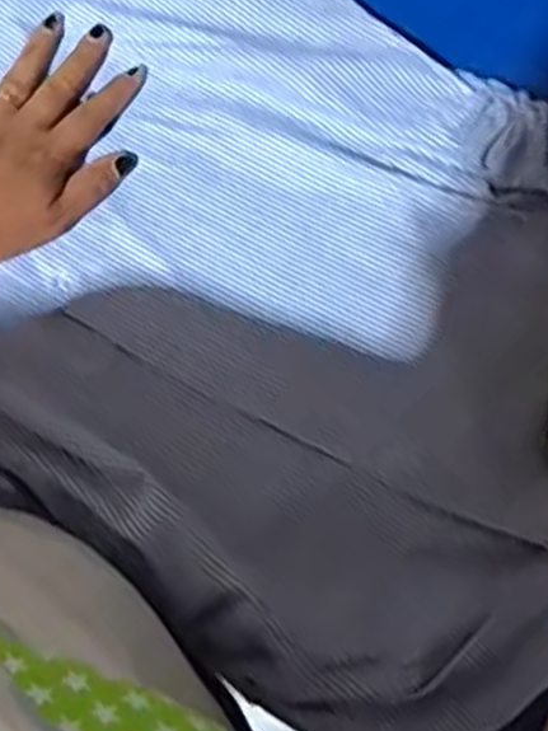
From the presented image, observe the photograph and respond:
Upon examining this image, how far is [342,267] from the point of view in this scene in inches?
20.58

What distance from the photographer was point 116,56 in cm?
50.9

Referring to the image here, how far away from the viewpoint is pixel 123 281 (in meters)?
0.502

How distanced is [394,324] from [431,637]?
0.525 ft

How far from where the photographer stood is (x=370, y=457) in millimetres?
509

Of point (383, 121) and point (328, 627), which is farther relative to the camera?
point (383, 121)

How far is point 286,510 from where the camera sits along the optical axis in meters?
0.495

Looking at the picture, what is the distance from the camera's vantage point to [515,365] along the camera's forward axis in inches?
20.80

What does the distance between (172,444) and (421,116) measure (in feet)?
0.775

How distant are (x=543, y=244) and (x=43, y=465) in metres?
0.300

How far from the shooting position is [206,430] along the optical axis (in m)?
0.501

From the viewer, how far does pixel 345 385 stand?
0.519 metres

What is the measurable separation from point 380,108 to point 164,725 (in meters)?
0.377

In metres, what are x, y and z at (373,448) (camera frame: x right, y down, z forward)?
(0.051, 0.041, 0.511)

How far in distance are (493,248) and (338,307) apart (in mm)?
93

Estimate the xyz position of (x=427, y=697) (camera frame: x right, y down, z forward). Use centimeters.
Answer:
(7.2, 15.9, 49.1)

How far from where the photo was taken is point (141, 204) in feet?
1.672

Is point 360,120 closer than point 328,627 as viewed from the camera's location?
No

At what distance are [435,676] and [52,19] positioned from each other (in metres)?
0.413

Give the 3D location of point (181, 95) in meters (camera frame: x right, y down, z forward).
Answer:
(-0.054, -0.162, 0.515)
